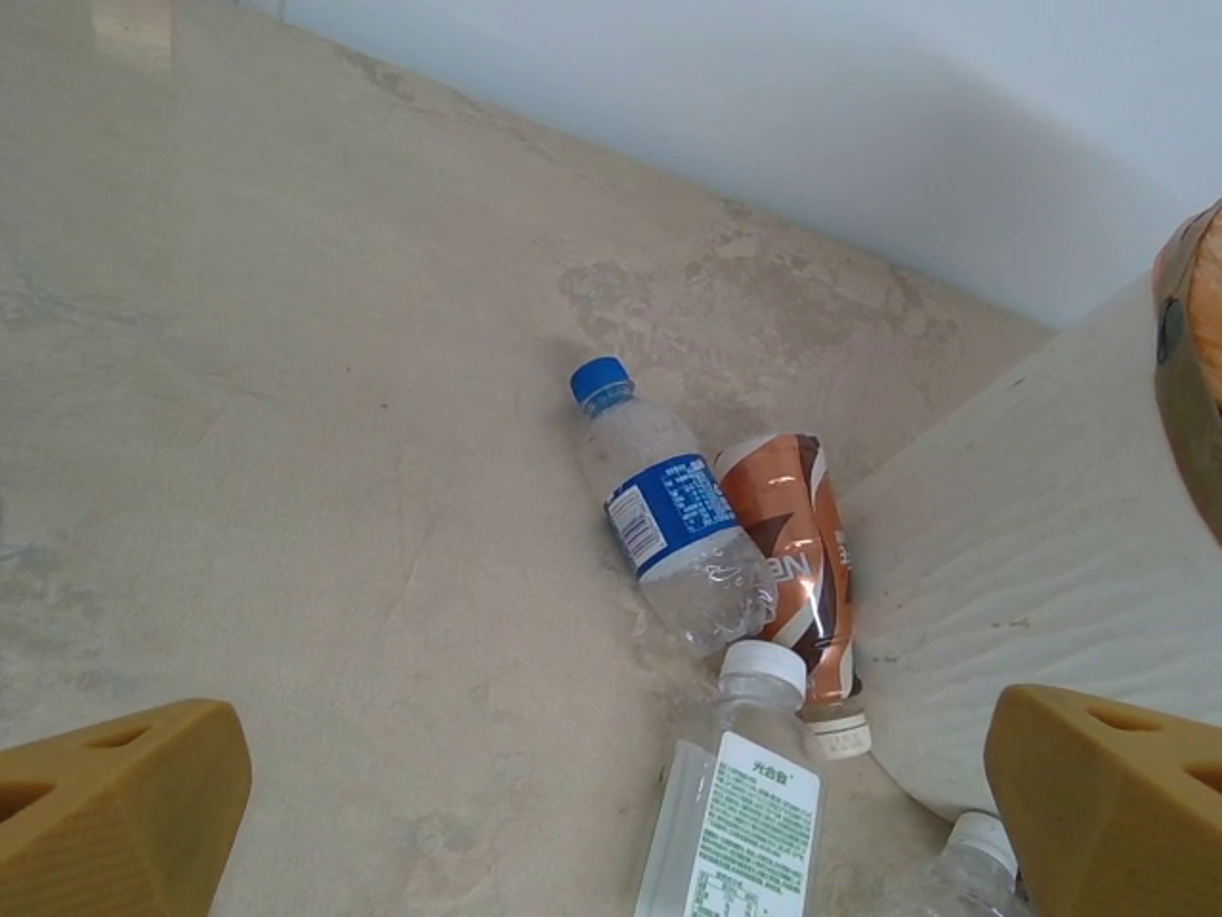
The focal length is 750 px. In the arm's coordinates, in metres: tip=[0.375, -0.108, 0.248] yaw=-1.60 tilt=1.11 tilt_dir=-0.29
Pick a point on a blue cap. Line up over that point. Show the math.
Blue cap: pixel (600, 373)
Spot straight below the gripper: (317, 865)
Error right in the picture ≈ 0.088 m
Error up in the picture ≈ 0.227 m
Picture right, in the arm's axes = (cos(yaw), sin(yaw)) = (cos(-1.60), sin(-1.60)) = (-0.029, -1.000)
Picture up, in the arm's axes = (-sin(yaw), cos(yaw)) = (1.000, -0.029)
Move = error right × picture right + error up × picture up = 0.088 × (-0.029, -1.000) + 0.227 × (1.000, -0.029) = (0.224, -0.095) m
New position = tip + move = (0.375, -0.108) + (0.224, -0.095) = (0.599, -0.203) m
Distance to move = √(0.224² + (-0.095)²) = 0.243 m
Already lined up (within 0.02 m)? 0.243 ≥ 0.02, so no
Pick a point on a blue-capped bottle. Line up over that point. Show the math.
Blue-capped bottle: pixel (707, 581)
Spot straight below the gripper: (317, 865)
Error right in the picture ≈ 0.136 m
Error up in the picture ≈ 0.114 m
Picture right, in the arm's axes = (cos(yaw), sin(yaw)) = (cos(-1.60), sin(-1.60)) = (-0.029, -1.000)
Picture up, in the arm's axes = (-sin(yaw), cos(yaw)) = (1.000, -0.029)
Move = error right × picture right + error up × picture up = 0.136 × (-0.029, -1.000) + 0.114 × (1.000, -0.029) = (0.110, -0.139) m
New position = tip + move = (0.375, -0.108) + (0.110, -0.139) = (0.485, -0.247) m
Distance to move = √(0.110² + (-0.139)²) = 0.177 m
Already lined up (within 0.02 m)? 0.177 ≥ 0.02, so no
